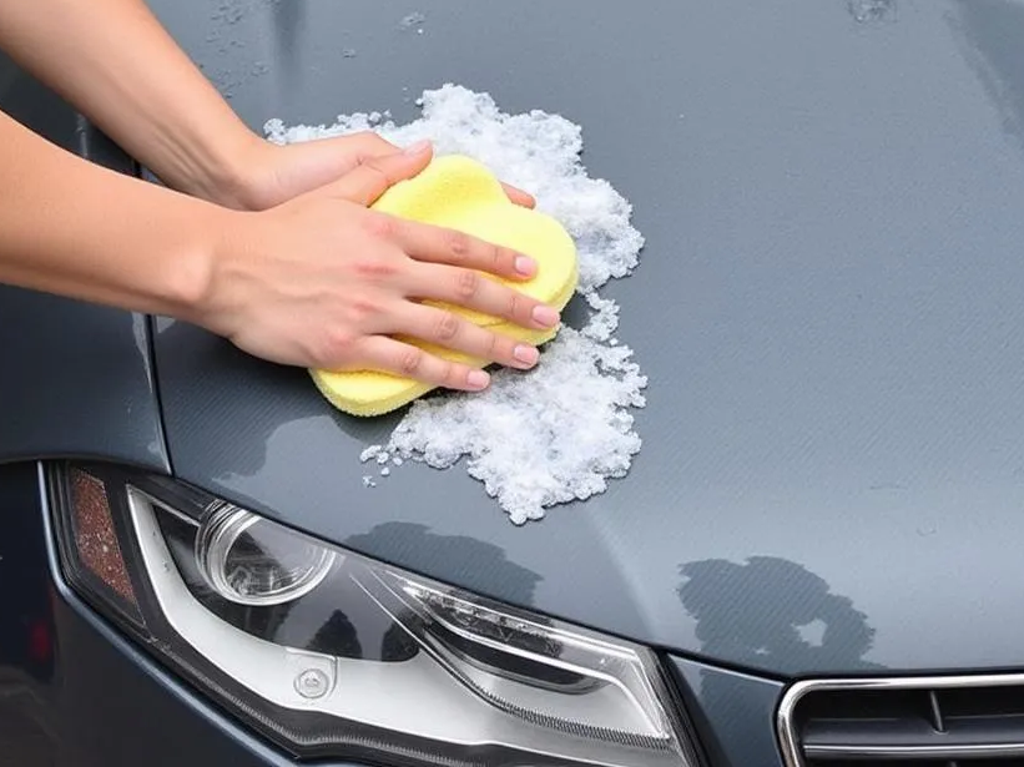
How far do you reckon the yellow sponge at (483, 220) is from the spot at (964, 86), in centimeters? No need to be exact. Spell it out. Twenty-five centimetres
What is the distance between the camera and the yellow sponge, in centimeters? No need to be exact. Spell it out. One hundred thirty-eight centimetres
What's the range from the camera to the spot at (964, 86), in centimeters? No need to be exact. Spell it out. One hundred forty centimetres
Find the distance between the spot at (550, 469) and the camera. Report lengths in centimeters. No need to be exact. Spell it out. One hundred twenty-seven centimetres
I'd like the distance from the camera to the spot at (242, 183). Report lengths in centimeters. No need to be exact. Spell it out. One hundred forty-one centimetres
